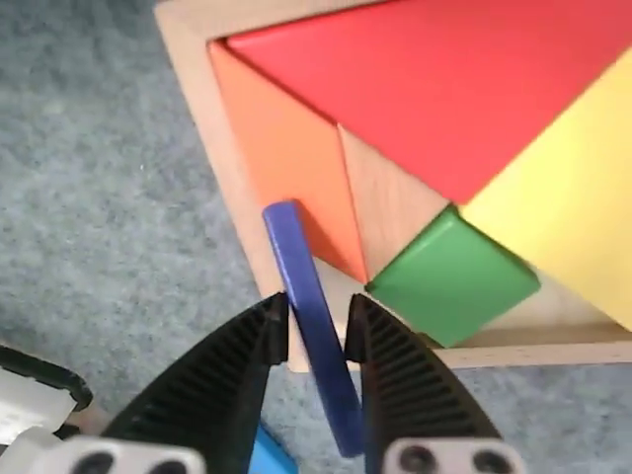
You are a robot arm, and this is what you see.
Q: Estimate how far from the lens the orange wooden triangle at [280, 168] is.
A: It's roughly 12.0 centimetres from the lens.
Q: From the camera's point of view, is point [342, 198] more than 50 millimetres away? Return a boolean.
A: True
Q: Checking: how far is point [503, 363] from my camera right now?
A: Somewhere near 14.6 centimetres.
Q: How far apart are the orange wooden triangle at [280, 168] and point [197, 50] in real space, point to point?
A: Around 3.5 centimetres.
